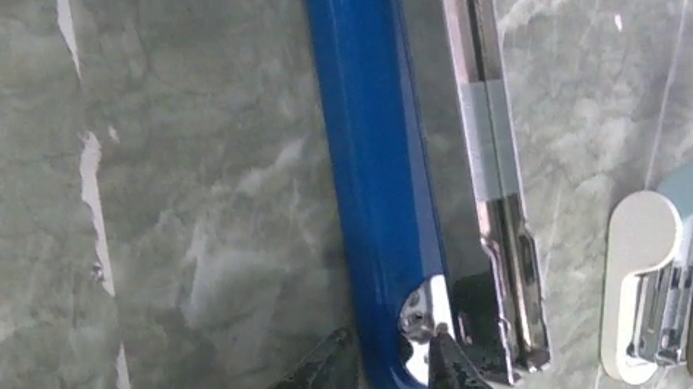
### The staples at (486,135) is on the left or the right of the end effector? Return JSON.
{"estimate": "right"}

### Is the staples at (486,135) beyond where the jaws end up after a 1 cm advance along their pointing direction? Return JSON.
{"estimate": true}

